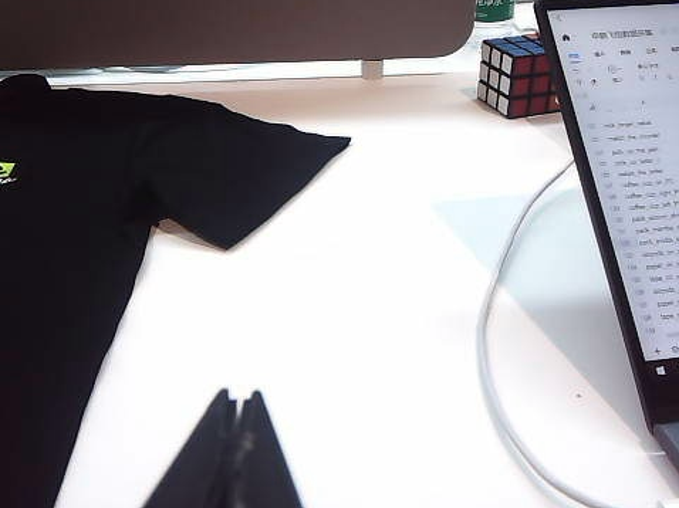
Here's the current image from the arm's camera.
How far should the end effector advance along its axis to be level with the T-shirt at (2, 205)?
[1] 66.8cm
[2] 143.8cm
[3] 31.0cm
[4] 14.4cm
[3] 31.0cm
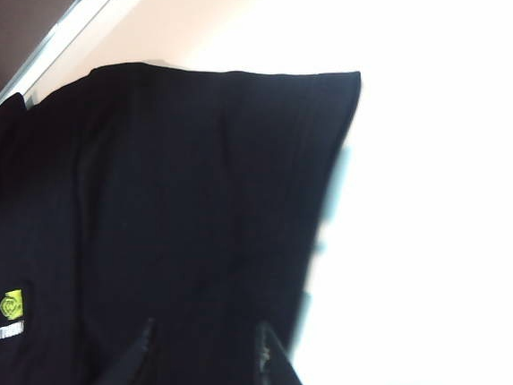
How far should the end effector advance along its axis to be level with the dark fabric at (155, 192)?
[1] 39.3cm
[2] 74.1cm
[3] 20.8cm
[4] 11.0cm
[4] 11.0cm
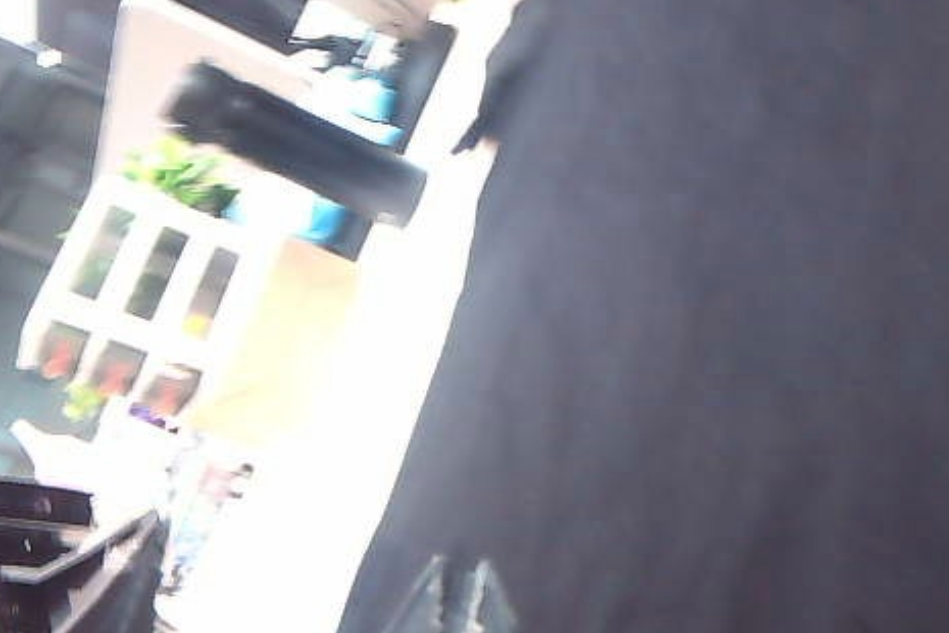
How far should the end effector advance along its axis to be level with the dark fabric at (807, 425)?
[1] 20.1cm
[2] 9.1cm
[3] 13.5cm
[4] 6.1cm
[3] 13.5cm
